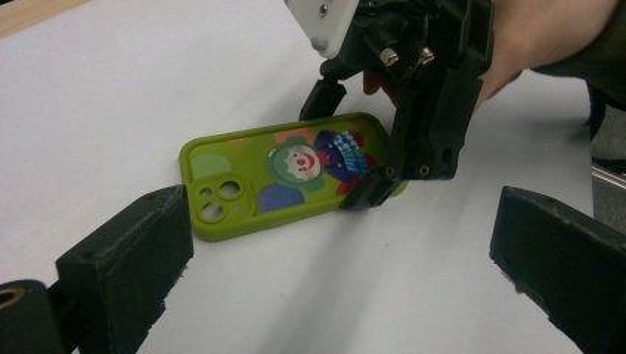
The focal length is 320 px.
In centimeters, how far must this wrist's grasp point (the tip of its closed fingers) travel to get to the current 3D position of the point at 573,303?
6.8

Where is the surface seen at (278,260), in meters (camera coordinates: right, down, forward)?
(-0.021, 0.050, 0.192)

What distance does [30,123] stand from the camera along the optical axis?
0.757 feet

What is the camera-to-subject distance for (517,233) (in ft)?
0.271

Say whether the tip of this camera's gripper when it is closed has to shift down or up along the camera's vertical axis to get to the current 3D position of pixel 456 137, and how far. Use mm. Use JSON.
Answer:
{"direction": "up", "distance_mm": 28}

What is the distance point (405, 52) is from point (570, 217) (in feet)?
0.368

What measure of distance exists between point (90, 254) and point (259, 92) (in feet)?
0.779

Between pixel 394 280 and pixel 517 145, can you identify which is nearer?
pixel 394 280

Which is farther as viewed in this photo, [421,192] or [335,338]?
[421,192]

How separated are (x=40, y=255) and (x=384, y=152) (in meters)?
0.222

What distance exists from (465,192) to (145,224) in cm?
22.7

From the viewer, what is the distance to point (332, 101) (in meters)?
0.242

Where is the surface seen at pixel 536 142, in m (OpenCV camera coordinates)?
(0.199, -0.031, 0.283)

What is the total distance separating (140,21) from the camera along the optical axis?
0.322m

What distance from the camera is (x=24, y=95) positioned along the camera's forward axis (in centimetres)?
24.6

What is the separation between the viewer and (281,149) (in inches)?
9.00

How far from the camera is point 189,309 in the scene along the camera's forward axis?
17.0cm

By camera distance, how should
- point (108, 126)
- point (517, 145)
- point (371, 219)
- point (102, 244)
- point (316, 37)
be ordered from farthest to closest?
point (517, 145)
point (108, 126)
point (371, 219)
point (316, 37)
point (102, 244)

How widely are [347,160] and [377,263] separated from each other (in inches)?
2.92

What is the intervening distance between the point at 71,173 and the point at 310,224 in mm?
162

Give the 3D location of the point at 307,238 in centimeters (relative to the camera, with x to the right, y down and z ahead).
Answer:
(-0.3, 3.8, 20.2)

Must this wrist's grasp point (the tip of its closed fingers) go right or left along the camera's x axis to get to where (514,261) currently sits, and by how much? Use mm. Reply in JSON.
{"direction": "right", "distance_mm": 44}

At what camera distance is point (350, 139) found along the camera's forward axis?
0.242 m

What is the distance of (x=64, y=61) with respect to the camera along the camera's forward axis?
0.274 metres

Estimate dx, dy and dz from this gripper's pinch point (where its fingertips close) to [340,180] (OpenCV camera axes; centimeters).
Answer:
(0.9, -0.5, 10.5)

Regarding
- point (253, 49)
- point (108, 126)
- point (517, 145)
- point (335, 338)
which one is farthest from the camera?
point (253, 49)

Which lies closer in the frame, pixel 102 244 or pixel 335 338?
pixel 102 244
